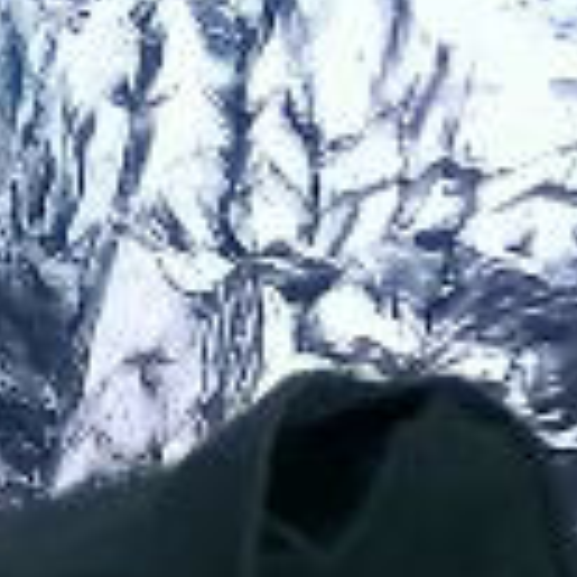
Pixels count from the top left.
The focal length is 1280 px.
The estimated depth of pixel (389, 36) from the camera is 36cm.
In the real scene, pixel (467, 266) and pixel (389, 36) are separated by 6cm, point to point.
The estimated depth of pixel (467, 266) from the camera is 35cm.
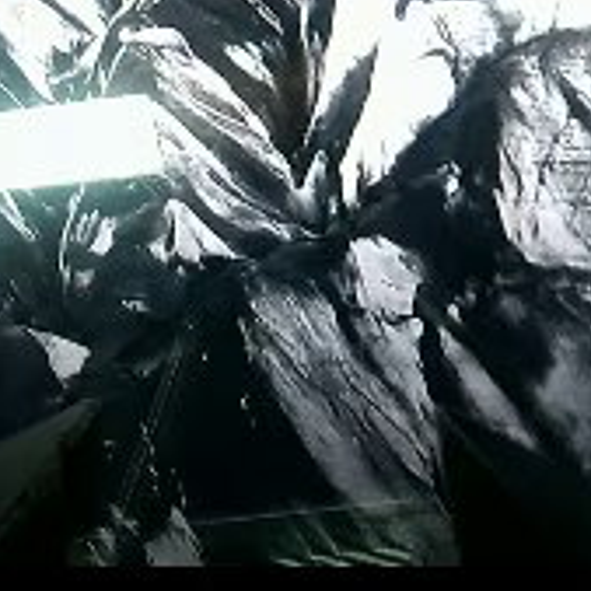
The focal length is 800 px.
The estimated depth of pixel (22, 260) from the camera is 30cm.
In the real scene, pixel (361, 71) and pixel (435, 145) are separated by 4cm, point to point.
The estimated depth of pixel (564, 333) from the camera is 31cm.
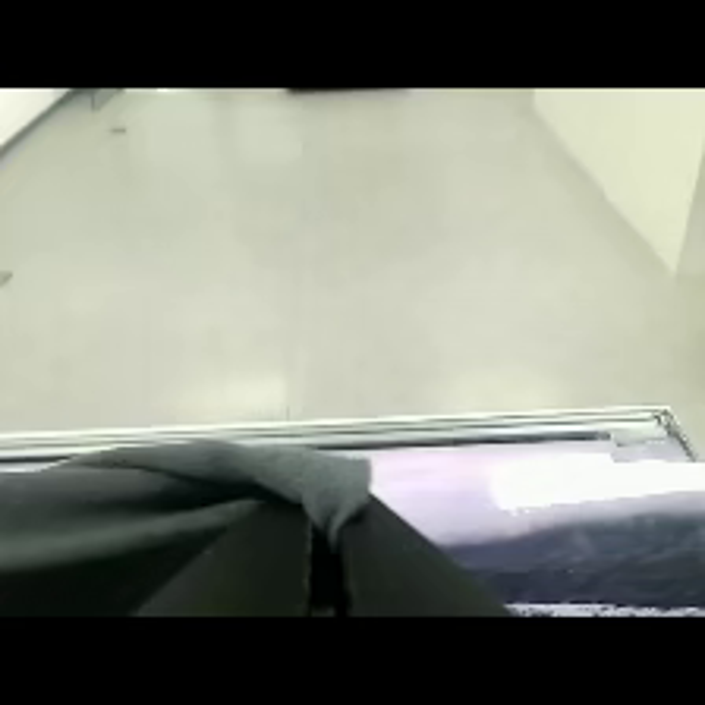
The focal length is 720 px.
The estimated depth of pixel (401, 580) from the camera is 11cm.
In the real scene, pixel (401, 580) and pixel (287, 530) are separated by 3cm, point to point.
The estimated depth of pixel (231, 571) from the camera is 11cm.
